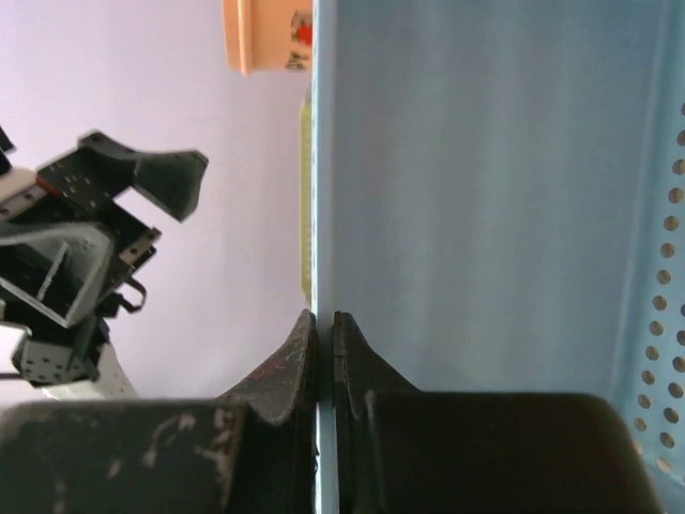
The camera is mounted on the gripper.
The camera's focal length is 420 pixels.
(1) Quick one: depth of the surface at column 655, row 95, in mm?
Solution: 221 mm.
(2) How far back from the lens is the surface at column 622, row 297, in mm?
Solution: 236 mm.
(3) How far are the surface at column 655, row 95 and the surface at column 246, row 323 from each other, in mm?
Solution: 700 mm.
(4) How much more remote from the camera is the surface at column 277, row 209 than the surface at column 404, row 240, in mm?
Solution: 565 mm.
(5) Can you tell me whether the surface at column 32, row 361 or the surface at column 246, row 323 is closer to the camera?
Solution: The surface at column 32, row 361.
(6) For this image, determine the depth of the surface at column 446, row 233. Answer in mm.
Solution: 210 mm.
